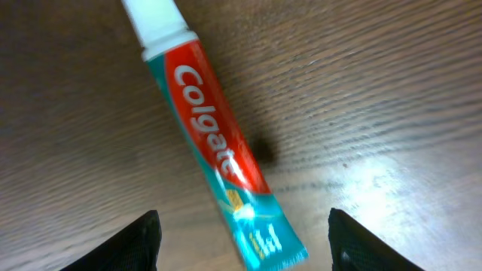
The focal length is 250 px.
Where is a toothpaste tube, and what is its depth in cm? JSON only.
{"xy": [269, 245], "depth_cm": 12.4}
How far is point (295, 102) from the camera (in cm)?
11.6
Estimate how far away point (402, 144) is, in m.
0.123
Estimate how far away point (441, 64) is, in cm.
11.2
